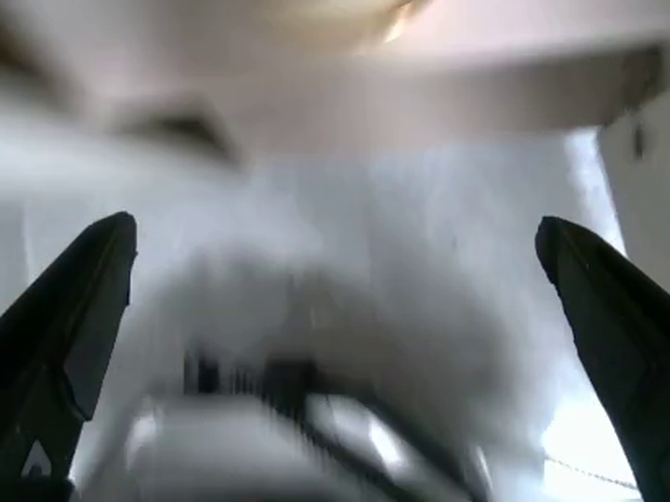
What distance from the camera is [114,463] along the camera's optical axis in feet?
1.876

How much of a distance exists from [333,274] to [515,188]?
0.264 m

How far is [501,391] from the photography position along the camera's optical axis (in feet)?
2.344

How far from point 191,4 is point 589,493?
2.367ft

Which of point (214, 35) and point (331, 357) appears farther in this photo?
point (331, 357)

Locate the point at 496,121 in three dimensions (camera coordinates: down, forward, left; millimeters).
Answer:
(-143, 597, -177)

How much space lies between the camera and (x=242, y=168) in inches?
29.88

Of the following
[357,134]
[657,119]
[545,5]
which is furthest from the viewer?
[357,134]

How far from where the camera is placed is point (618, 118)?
1.759 feet

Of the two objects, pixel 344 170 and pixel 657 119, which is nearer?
pixel 657 119

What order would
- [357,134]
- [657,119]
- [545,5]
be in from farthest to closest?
[357,134] > [657,119] > [545,5]

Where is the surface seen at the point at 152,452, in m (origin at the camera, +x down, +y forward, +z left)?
(0.210, 0.548, 0.190)

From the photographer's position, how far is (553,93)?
0.582m

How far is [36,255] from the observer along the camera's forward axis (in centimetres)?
82.0

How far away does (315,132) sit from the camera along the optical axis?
2.069 feet

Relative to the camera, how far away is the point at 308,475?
52.4 centimetres

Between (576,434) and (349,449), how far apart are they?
0.351 m

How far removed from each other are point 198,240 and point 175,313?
11.7cm

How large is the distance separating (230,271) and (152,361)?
0.625ft

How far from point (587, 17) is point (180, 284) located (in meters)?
0.635

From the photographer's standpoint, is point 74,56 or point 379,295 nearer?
point 74,56

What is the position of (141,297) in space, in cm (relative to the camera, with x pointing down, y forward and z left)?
(7.1, 79.6, 29.5)

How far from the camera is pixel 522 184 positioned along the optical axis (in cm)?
69.7
